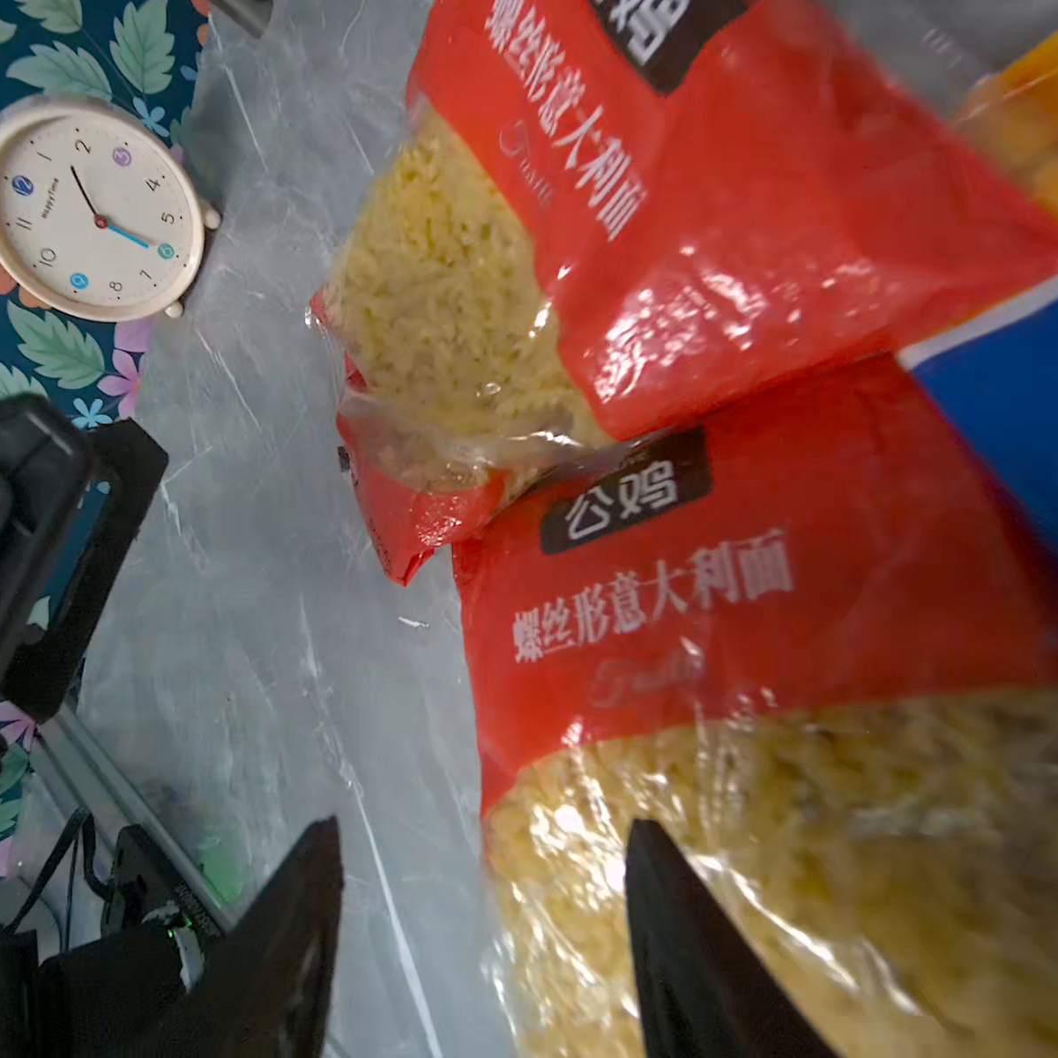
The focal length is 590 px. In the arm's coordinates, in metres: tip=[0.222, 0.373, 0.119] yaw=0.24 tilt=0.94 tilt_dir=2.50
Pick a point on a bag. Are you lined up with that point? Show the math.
Bag: at (783, 655)
Spot straight below the gripper: (628, 786)
Offset right in the picture ~ 0.035 m
Offset up in the picture ~ 0.028 m
Picture right, in the arm's axes = (cos(yaw), sin(yaw)) = (cos(0.24), sin(0.24)) = (0.971, 0.238)
Picture up, in the arm's axes = (-sin(yaw), cos(yaw)) = (-0.238, 0.971)
Move = offset right * picture right + offset up * picture up = 0.035 * (0.971, 0.238) + 0.028 * (-0.238, 0.971) = (0.027, 0.036) m
New position = tip + move = (0.222, 0.373) + (0.027, 0.036) = (0.249, 0.409) m
Length of the move = sqrt(0.027**2 + 0.036**2) = 0.045 m
Lined up (within 0.02 m)? 0.045 >= 0.02, so no
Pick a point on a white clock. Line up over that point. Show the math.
White clock: at (95, 218)
Spot straight below the gripper: (628, 786)
Offset right in the picture ~ -0.337 m
Offset up in the picture ~ 0.282 m
Picture right, in the arm's axes = (cos(yaw), sin(yaw)) = (cos(0.24), sin(0.24)) = (0.971, 0.238)
Picture up, in the arm's axes = (-sin(yaw), cos(yaw)) = (-0.238, 0.971)
Move = offset right * picture right + offset up * picture up = -0.337 * (0.971, 0.238) + 0.282 * (-0.238, 0.971) = (-0.394, 0.194) m
New position = tip + move = (0.222, 0.373) + (-0.394, 0.194) = (-0.172, 0.567) m
Length of the move = sqrt((-0.394)**2 + 0.194**2) = 0.439 m
Lined up to begin with (within 0.02 m)? 0.439 >= 0.02, so no
